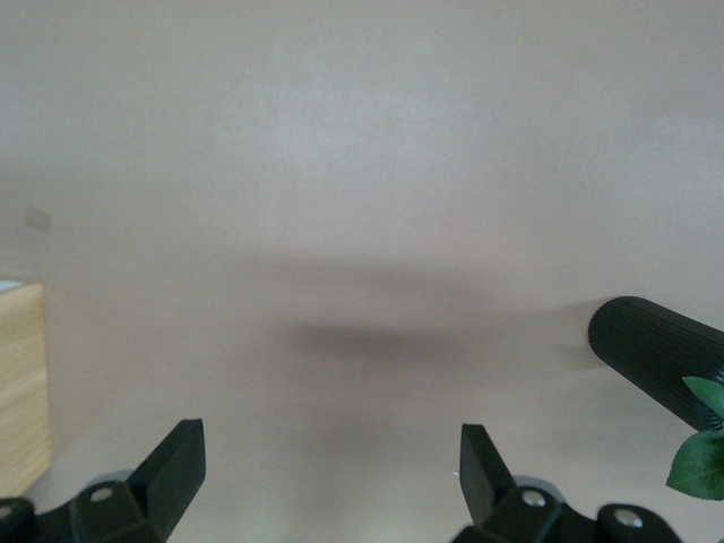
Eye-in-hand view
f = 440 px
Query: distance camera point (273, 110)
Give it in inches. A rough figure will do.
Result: 20
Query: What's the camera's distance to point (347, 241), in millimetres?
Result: 529
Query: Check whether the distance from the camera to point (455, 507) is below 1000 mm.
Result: yes
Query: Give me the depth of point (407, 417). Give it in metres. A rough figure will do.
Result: 0.58
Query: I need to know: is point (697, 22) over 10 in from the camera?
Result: yes
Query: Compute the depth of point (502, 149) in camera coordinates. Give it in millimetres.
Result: 511
